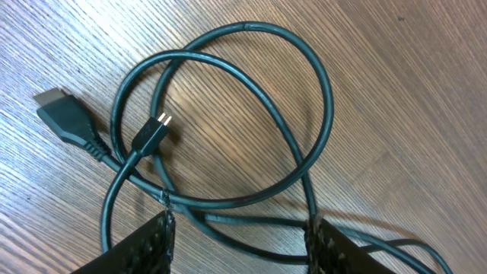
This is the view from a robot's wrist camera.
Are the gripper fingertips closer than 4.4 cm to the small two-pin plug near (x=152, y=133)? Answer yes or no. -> no
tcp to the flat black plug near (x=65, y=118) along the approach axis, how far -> 6.0 cm in the pointing direction.
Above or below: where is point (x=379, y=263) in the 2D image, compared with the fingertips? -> In the 2D image, point (x=379, y=263) is below the fingertips.
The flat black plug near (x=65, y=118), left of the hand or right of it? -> Should be left.
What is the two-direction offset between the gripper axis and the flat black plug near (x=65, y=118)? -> Shift 10.2 cm left and 2.0 cm up.
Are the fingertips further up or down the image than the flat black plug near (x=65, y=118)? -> In the image, the fingertips appear further down.
